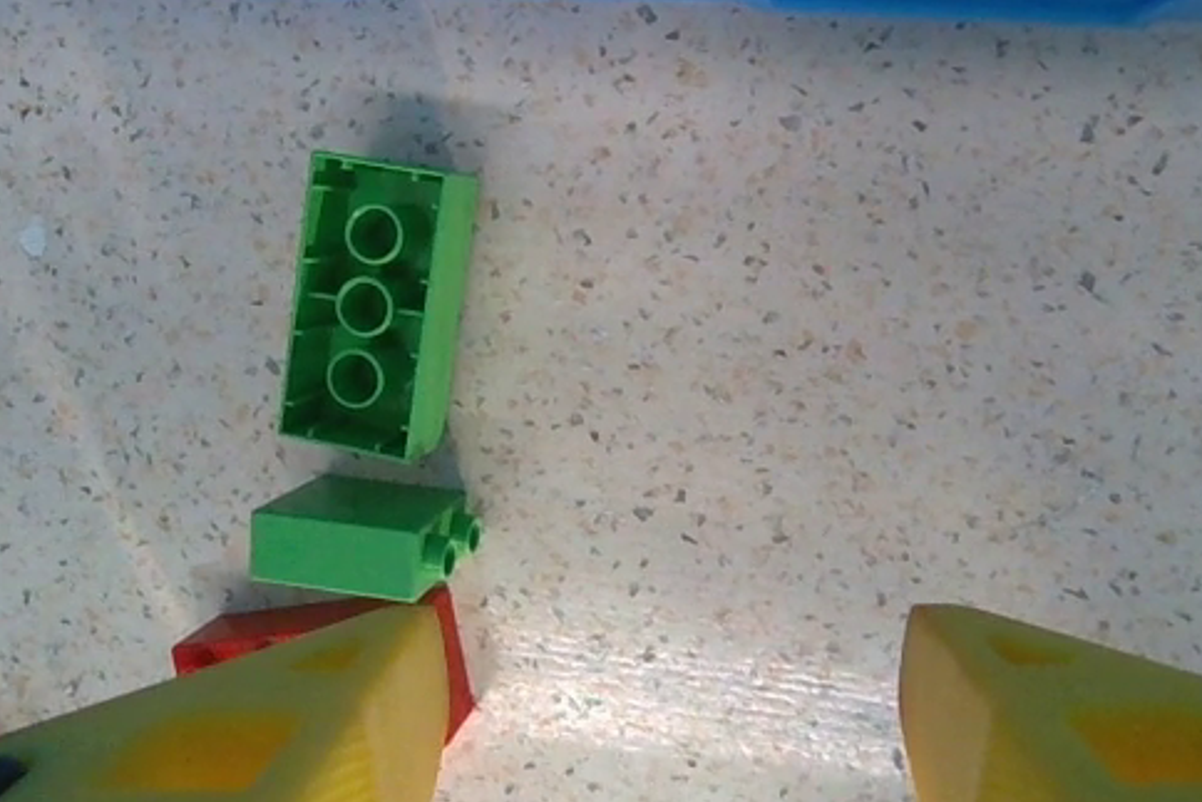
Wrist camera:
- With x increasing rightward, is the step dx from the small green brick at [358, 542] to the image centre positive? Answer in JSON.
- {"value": "yes"}
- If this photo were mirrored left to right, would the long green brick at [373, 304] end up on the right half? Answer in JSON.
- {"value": "yes"}
